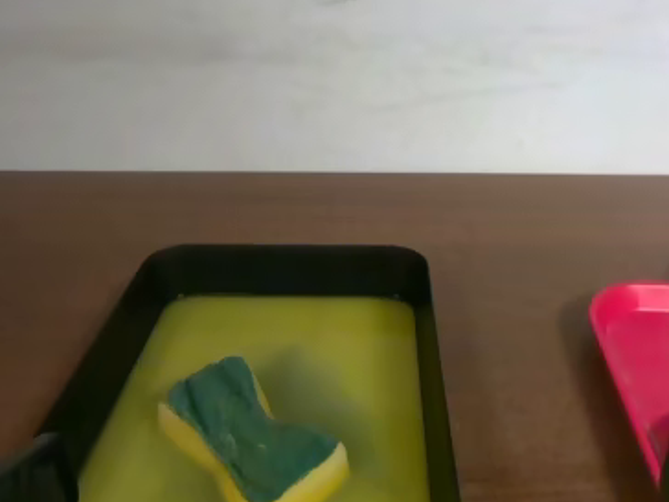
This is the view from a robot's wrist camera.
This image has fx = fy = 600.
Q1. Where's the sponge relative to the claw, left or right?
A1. Left

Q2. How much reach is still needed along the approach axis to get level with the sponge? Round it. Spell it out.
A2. Fourteen centimetres

